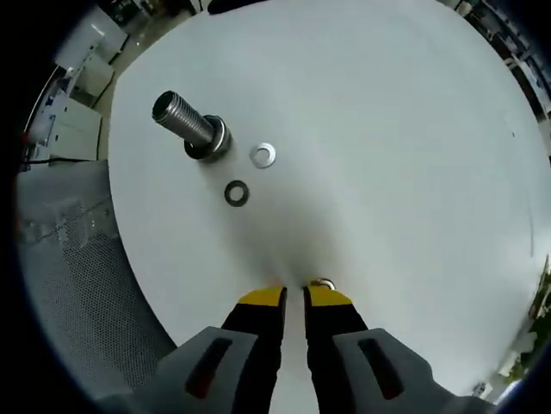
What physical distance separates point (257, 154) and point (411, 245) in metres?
0.137

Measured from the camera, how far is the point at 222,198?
12.9 centimetres

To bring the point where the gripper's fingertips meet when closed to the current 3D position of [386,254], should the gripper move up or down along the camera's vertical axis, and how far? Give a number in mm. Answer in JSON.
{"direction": "up", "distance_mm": 20}

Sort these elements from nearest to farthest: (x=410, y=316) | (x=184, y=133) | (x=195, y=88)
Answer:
(x=184, y=133), (x=410, y=316), (x=195, y=88)

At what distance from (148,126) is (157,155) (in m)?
0.049

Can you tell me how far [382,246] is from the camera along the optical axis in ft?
0.390

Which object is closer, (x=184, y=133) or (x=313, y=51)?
(x=184, y=133)

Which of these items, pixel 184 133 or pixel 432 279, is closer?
pixel 184 133

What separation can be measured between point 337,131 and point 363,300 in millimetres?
129

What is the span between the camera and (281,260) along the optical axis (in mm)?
124

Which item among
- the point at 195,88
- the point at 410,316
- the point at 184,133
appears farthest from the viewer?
the point at 195,88

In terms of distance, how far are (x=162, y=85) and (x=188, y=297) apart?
236 millimetres

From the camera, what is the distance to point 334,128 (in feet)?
0.411

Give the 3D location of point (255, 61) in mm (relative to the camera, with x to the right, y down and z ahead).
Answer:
(-35, -140, 134)

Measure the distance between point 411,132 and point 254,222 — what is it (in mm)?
147

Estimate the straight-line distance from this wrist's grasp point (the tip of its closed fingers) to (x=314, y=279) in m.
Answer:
0.009

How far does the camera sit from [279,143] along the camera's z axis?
12.8 centimetres

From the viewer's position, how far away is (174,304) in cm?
12.8

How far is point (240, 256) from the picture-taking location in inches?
4.95

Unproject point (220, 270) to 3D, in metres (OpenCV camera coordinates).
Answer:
(-0.054, 0.049, 0.126)

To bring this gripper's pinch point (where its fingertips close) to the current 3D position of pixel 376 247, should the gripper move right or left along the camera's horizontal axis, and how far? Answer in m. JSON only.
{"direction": "right", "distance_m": 0.050}

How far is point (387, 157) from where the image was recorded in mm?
122

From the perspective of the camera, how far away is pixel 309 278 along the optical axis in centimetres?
12.2

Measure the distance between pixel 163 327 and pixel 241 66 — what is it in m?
0.285

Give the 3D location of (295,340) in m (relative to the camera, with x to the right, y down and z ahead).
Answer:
(0.004, 0.110, 0.120)

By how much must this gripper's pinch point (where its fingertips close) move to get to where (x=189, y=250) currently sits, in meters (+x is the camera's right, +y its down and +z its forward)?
(-0.094, -0.019, 0.001)

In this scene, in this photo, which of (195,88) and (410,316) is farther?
(195,88)
